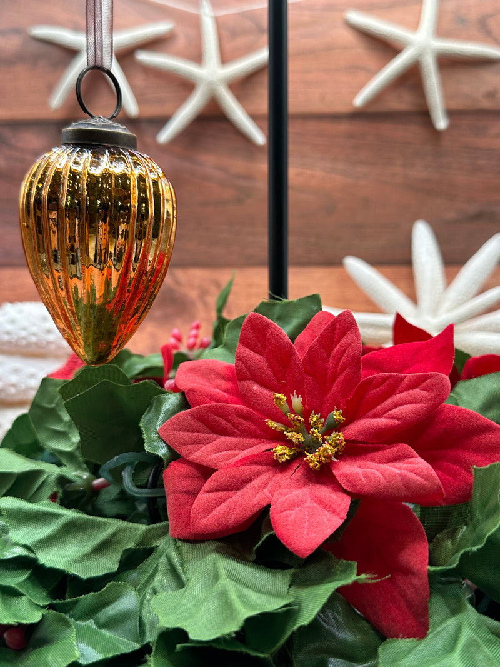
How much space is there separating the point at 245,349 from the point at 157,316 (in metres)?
0.52

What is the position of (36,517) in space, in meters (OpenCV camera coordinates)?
(-0.08, 0.07, 0.22)

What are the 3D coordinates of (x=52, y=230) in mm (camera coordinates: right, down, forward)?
(-73, -38, 212)

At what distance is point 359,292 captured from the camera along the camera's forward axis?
27.3 inches

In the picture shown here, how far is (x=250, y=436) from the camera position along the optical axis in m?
0.22

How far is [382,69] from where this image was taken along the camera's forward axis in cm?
65

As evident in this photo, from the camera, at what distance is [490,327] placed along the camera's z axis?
0.48 m

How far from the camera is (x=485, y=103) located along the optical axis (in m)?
0.65

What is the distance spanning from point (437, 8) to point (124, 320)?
59 centimetres

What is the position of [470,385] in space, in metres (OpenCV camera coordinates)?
(0.10, 0.02, 0.25)

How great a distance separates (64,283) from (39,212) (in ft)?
0.09

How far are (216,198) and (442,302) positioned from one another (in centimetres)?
31

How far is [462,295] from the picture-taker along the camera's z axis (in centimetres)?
53

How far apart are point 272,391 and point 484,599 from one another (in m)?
0.11

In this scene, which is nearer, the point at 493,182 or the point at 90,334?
the point at 90,334

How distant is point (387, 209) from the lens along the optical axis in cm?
68

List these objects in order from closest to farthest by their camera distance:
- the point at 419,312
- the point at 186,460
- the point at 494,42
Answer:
1. the point at 186,460
2. the point at 419,312
3. the point at 494,42

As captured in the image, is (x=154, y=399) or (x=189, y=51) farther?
(x=189, y=51)

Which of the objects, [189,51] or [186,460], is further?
[189,51]

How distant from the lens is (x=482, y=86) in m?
0.64

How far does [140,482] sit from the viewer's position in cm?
24

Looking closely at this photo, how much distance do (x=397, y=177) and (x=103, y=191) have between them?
0.53 meters

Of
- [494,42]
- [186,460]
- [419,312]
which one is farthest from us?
[494,42]
